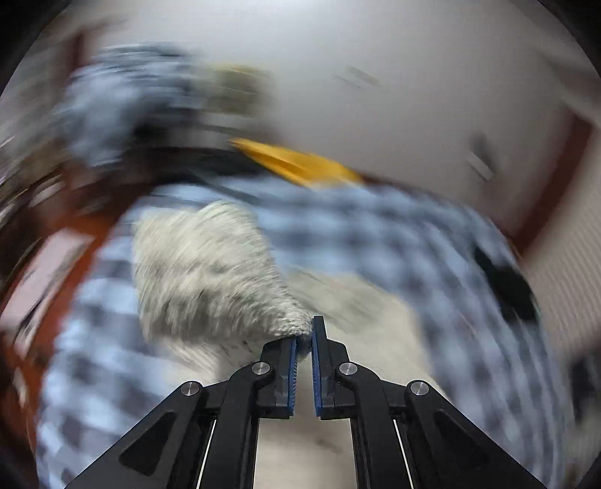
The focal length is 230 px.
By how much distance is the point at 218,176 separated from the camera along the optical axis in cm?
71.1

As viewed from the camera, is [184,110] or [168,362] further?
[184,110]

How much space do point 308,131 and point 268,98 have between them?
1.490ft

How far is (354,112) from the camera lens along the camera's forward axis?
159.3 centimetres

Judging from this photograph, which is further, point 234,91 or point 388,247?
point 234,91

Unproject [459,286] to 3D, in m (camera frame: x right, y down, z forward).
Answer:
(0.489, 0.080, 0.617)

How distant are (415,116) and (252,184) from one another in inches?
66.47

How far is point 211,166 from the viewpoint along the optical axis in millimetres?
720

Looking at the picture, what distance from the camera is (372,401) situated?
0.062 metres

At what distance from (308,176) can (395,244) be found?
1.200ft

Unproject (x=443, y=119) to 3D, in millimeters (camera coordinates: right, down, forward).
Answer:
(1210, -1232, 1475)

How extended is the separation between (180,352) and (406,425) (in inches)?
15.12

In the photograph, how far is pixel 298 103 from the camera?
61.16 inches

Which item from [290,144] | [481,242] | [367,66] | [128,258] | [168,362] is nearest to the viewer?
[168,362]

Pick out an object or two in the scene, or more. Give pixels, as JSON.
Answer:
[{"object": "cream checked garment", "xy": [210, 274]}]

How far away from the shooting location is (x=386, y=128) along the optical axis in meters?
1.649

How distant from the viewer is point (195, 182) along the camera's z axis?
0.674 meters

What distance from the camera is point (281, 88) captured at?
1.461 meters
